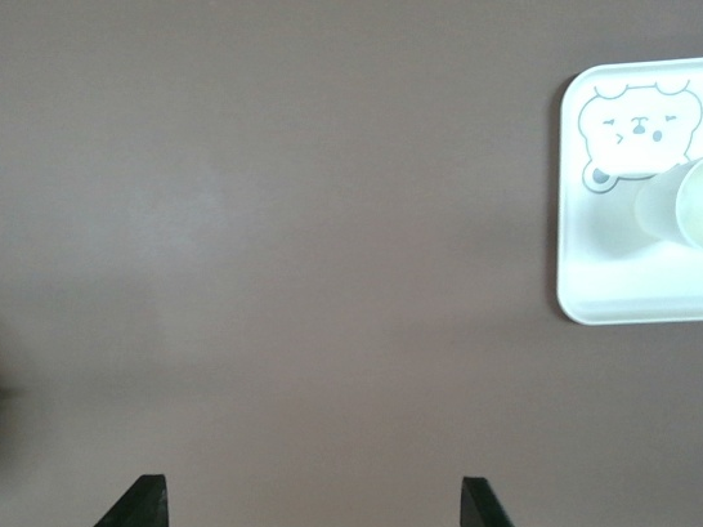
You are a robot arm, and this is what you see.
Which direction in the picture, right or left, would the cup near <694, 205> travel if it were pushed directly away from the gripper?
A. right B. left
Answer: A
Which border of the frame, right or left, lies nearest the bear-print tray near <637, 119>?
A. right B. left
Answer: A
